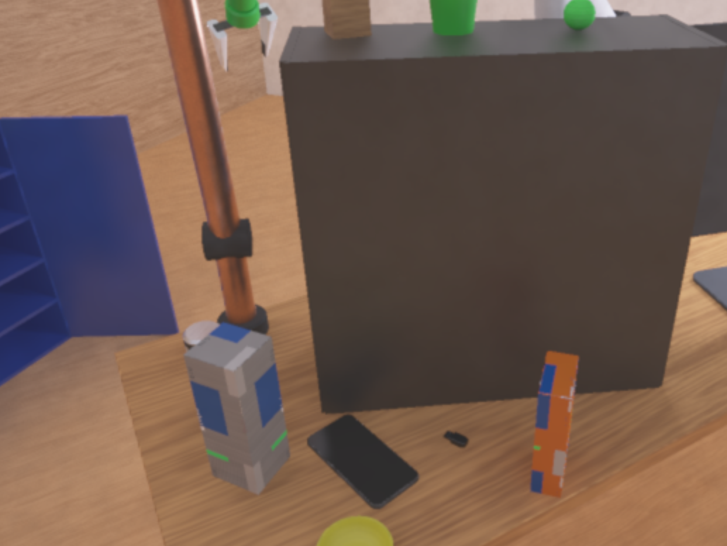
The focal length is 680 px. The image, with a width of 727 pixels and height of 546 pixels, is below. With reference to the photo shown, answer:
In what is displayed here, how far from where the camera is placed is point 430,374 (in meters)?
0.97

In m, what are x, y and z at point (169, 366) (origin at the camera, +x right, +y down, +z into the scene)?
(-0.307, 0.147, 1.130)

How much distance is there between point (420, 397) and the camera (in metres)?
0.99

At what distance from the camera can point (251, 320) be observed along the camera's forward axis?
3.803ft

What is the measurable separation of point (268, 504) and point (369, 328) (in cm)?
25.3

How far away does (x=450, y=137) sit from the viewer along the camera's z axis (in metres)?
0.78

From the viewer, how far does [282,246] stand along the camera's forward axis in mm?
2708

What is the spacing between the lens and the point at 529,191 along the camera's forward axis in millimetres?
821

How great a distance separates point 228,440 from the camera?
0.87 metres

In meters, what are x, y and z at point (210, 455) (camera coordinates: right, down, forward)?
(-0.193, 0.231, 0.904)

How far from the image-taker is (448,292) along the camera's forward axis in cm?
89.9

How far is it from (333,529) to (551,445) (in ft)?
0.90

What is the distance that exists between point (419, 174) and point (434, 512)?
415 mm

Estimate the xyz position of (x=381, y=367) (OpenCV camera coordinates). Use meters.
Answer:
(0.026, 0.132, 0.964)

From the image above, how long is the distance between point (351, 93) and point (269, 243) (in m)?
2.01

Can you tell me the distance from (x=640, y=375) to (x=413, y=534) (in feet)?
1.36

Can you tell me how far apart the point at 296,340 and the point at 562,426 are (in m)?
0.52

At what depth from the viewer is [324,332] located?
0.93 metres
